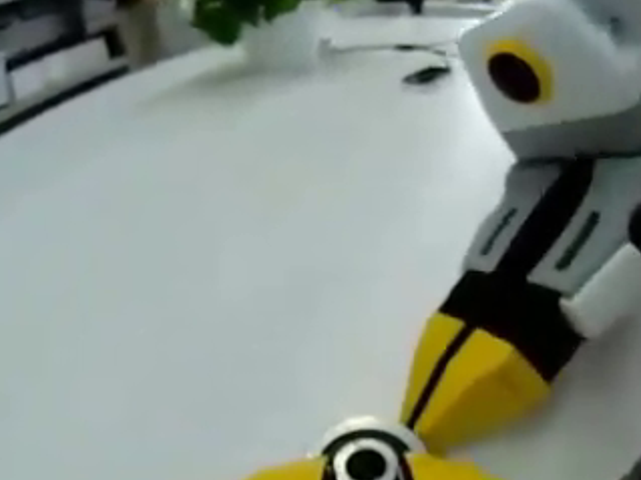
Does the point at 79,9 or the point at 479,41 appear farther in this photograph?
the point at 79,9

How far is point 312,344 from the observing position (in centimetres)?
18.7

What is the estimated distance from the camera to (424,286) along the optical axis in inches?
8.34

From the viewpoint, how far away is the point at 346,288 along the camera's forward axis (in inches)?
8.56

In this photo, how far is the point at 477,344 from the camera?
12.8 centimetres

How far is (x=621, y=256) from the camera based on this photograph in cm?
10.5

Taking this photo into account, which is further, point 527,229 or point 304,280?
point 304,280

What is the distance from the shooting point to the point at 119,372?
0.598ft

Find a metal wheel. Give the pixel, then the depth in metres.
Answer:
[366, 468], 0.120 metres

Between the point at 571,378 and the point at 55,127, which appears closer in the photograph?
the point at 571,378

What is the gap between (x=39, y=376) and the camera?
0.182m

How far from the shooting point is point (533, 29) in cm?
12.0

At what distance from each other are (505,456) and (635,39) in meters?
0.158

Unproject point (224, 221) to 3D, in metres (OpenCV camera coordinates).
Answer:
(-0.066, -0.013, 0.287)

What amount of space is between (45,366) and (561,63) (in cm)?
27.0

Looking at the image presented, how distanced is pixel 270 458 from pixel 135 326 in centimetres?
11.0

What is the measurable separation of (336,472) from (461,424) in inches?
1.71

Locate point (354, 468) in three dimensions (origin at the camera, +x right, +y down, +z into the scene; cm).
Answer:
(1.0, 7.1, 11.9)
